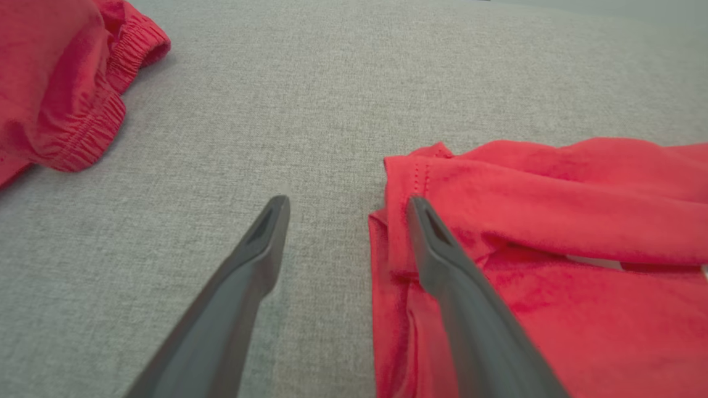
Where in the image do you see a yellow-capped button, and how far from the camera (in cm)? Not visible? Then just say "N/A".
N/A
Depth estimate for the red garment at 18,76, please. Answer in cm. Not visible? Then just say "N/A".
10.5 centimeters
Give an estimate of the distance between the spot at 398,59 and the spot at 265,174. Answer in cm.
13.3 centimeters
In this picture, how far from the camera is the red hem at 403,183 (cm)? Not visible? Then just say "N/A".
11.7 centimeters
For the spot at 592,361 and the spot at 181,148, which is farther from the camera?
the spot at 181,148
